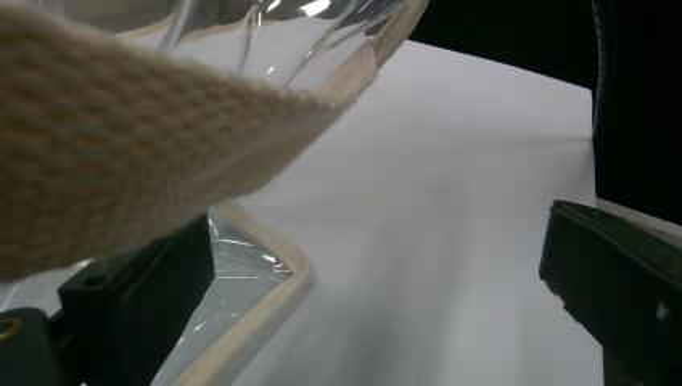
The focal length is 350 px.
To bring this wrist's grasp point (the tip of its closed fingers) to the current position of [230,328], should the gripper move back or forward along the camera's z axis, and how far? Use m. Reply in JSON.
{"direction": "forward", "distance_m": 0.023}

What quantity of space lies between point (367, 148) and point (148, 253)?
0.232 metres

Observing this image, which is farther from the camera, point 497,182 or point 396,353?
point 497,182

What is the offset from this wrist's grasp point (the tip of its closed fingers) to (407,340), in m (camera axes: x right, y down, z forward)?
(0.020, 0.058, 0.042)

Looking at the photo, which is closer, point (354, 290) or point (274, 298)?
point (274, 298)

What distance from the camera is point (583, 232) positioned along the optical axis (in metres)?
0.074

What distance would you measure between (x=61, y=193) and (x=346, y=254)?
0.165 meters

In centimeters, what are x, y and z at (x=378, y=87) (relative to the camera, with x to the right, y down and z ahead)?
(4.2, -11.8, 38.8)

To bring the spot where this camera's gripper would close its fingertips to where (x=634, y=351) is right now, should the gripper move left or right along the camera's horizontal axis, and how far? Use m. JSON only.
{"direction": "right", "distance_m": 0.044}

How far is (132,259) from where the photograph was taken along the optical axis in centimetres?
6.3

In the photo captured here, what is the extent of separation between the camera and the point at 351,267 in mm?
185

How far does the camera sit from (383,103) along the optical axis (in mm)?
359

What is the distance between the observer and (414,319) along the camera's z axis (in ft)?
0.540

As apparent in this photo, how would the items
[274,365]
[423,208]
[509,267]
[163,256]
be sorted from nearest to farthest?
[163,256] < [274,365] < [509,267] < [423,208]

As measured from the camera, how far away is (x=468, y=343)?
159mm

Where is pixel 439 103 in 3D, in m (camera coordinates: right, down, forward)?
(0.107, -0.098, 0.380)

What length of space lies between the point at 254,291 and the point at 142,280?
10.1 cm

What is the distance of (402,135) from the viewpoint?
1.017 ft

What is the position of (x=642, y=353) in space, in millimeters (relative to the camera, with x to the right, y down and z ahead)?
(54, 29, 62)

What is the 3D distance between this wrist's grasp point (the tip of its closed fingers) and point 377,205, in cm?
11.7

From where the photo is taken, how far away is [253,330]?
139 millimetres

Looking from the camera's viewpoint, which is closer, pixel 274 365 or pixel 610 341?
pixel 610 341

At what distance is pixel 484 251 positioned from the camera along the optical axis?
20.9 centimetres

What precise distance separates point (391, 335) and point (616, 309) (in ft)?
0.341

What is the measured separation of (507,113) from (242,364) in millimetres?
374

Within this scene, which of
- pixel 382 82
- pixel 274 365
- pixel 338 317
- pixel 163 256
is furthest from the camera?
pixel 382 82

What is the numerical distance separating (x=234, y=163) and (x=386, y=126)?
28.2cm
